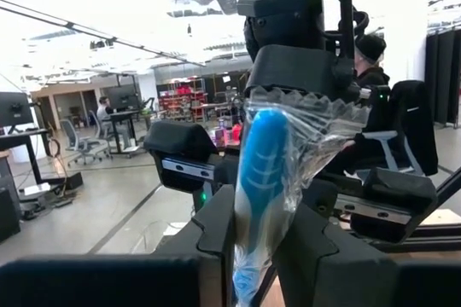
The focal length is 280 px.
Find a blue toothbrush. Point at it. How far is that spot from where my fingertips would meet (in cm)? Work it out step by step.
Where the fingertips would meet: at (252, 204), depth ≈ 11.0 cm
Blue toothbrush: at (260, 188), depth ≈ 7.8 cm
Ahead = object depth − fingertip depth = 7.8 − 11.0 = -3.2 cm
Right of the fingertips ≈ -0.1 cm
Down from the fingertips ≈ -1.0 cm
Total distance = √(ahead² + right² + down²) = √((-3.2)² + (-0.1)² + (-1.0)²) = 3.4 cm
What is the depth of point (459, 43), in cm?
456.3
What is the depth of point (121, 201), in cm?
361.3
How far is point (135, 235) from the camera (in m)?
2.708
